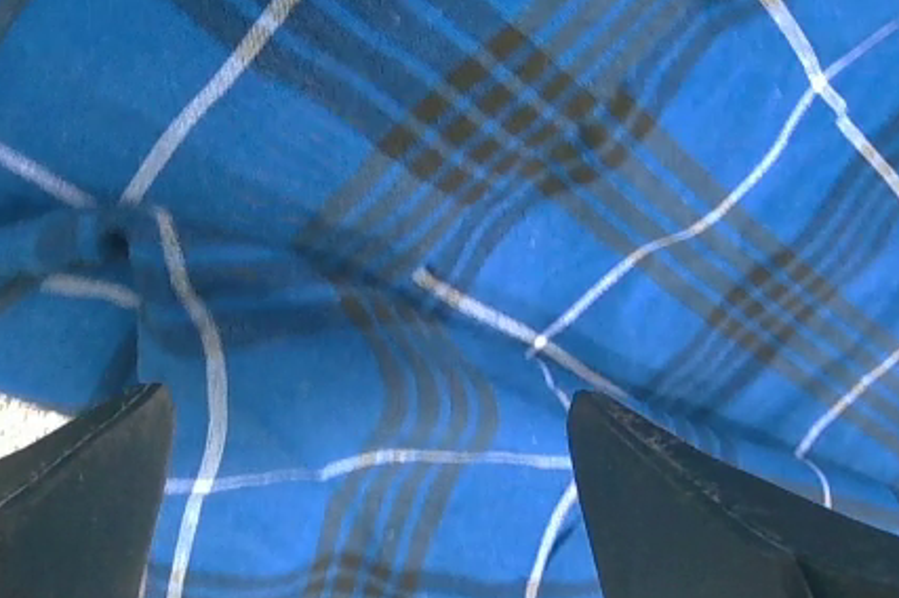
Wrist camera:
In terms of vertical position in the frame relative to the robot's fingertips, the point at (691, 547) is further down.
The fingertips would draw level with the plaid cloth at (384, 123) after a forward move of 6 centimeters.
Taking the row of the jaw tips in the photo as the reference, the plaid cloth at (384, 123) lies above it.
